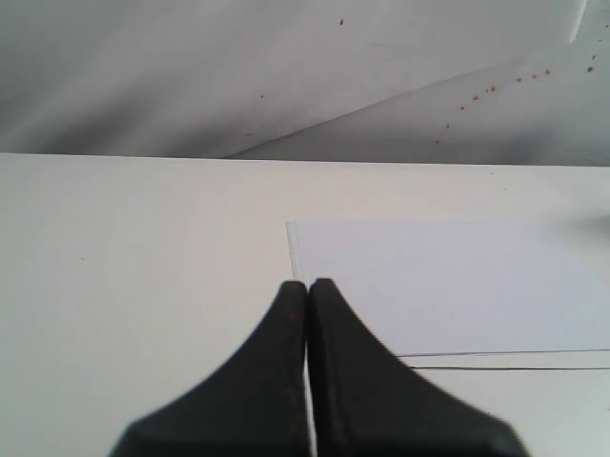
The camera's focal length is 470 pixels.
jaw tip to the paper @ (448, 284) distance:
376 millimetres.
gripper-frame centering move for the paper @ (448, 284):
142 millimetres right; 162 millimetres down.
